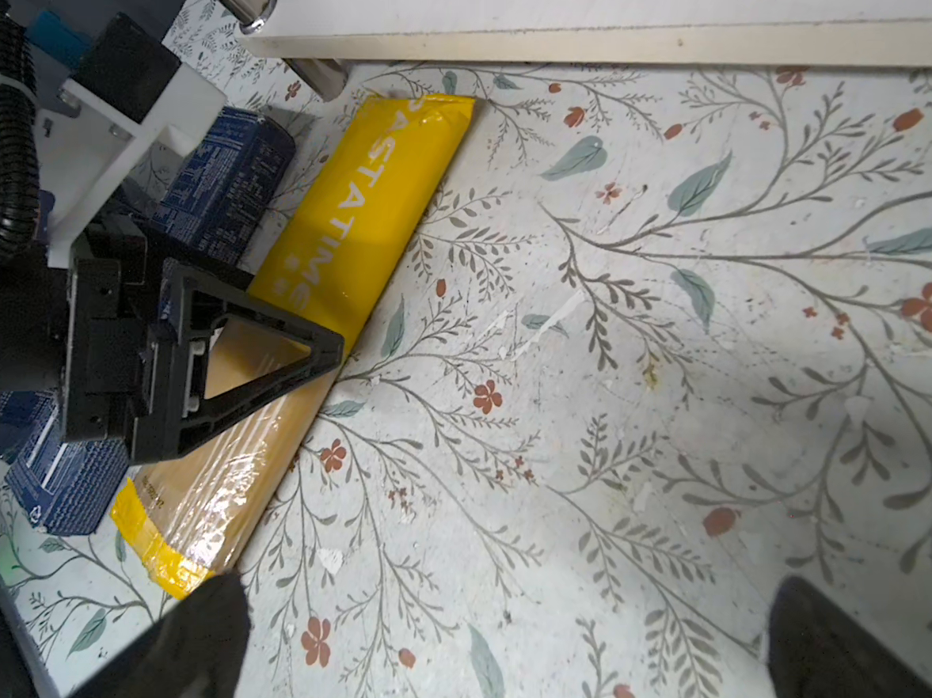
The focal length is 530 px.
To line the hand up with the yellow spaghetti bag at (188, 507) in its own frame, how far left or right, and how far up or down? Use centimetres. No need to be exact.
left: 16 cm; down: 11 cm

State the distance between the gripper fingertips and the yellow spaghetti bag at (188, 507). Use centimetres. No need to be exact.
24 cm

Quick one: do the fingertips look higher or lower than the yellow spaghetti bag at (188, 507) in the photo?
lower

